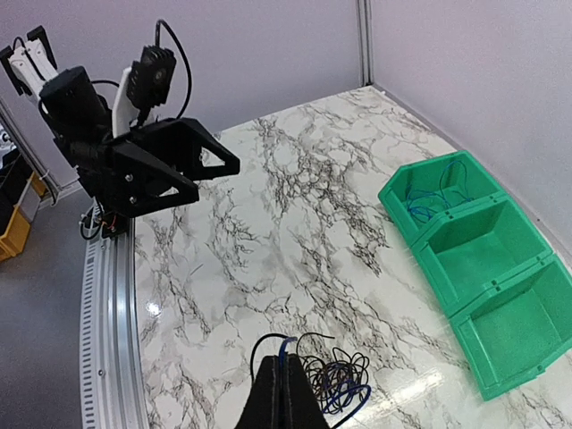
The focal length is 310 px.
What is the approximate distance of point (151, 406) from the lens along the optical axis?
0.348 meters

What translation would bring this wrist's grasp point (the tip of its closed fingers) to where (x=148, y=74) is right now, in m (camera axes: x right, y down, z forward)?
(-0.110, -0.167, 0.132)

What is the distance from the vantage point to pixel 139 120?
0.269 meters

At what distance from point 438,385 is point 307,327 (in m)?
0.194

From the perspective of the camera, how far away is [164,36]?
64.4 centimetres

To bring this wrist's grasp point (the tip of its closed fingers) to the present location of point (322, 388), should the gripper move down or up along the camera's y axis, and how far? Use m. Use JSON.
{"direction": "down", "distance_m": 0.168}

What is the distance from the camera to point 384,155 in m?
0.614

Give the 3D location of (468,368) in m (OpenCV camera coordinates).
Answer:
(0.246, 0.203, 0.312)

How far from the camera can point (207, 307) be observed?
0.449m

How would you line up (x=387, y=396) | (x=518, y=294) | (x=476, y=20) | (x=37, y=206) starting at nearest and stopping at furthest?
(x=387, y=396)
(x=518, y=294)
(x=476, y=20)
(x=37, y=206)

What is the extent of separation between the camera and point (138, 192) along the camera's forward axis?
9.85 inches

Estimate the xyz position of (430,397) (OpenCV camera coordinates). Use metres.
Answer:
(0.187, 0.228, 0.302)

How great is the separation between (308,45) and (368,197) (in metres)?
0.503

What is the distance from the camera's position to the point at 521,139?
43.1 centimetres

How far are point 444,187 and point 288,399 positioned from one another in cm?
54.9

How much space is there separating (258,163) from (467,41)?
20.21 inches

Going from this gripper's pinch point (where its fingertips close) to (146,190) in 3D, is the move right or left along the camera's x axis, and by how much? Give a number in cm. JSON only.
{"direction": "left", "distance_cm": 11.7}

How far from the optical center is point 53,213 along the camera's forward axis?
712mm

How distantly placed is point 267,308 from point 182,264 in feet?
0.584

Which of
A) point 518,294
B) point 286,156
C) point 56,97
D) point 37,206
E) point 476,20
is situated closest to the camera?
point 56,97

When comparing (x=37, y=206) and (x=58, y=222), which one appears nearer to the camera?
(x=58, y=222)

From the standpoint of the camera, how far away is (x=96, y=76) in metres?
0.644

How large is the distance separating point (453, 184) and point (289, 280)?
35.1cm

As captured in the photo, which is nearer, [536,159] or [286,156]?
[536,159]

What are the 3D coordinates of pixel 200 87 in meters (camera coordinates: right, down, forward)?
(-0.209, -0.335, 0.765)

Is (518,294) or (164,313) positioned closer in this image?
(518,294)

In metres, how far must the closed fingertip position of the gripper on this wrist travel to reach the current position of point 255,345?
0.331
